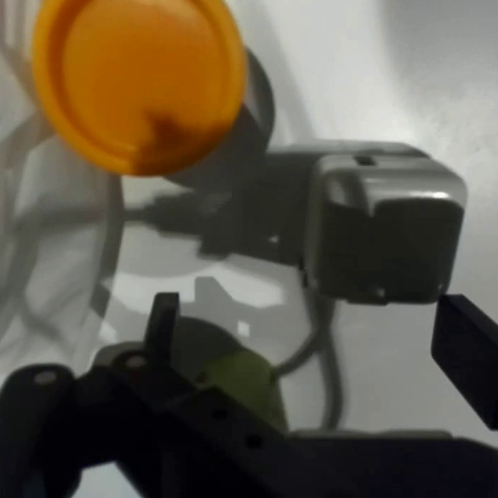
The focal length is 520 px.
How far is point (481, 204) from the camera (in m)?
0.19
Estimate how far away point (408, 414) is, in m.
0.23
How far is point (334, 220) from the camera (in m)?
0.15
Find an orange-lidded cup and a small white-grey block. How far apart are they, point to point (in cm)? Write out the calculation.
Orange-lidded cup: at (141, 76), depth ≈ 12.4 cm
Small white-grey block: at (384, 227), depth ≈ 14.5 cm
Offset across the image ≈ 7.3 cm
Depth offset = 14.5 − 12.4 = 2.1 cm
Total distance = √(offset across the image² + depth offset²) = √(7.3² + 2.1²) = 7.6 cm
